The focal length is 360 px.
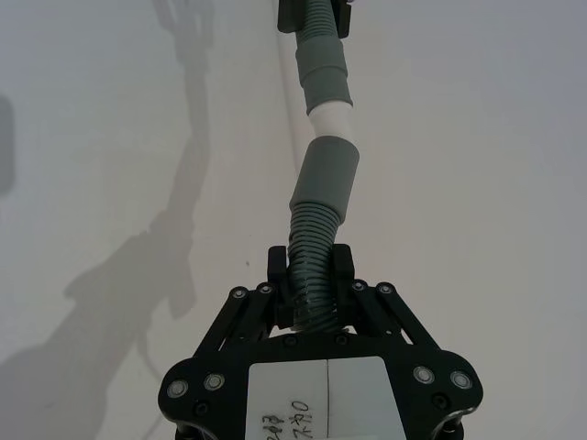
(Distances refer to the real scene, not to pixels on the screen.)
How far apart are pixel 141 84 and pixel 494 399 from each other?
0.455 metres

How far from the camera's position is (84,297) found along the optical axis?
0.171m

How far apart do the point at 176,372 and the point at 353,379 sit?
0.055m

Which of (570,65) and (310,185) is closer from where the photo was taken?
(310,185)

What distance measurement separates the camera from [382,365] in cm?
11.3

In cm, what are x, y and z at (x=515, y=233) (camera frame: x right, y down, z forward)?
(24.4, 1.5, 39.6)

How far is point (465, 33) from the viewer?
1.420 ft

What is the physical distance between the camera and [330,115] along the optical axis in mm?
177

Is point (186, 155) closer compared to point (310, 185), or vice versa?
point (310, 185)

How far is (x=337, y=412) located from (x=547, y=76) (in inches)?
18.04

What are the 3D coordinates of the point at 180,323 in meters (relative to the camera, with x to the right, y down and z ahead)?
(-0.069, 0.062, 0.214)

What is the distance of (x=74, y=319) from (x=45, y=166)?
0.072m

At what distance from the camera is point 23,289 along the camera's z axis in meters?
0.150

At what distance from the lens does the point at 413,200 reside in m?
0.457

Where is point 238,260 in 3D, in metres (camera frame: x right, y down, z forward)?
(-0.042, 0.030, 0.266)

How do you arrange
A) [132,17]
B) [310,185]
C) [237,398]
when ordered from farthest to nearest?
[132,17] → [310,185] → [237,398]

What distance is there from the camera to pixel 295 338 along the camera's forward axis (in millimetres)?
126

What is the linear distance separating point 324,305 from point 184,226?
0.378 ft

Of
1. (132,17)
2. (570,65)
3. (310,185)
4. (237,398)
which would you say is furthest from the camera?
(570,65)

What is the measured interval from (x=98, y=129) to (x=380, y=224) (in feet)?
1.186

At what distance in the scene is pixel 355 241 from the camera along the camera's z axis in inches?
19.06

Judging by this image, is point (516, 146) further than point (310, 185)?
Yes

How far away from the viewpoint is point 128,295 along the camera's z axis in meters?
0.190
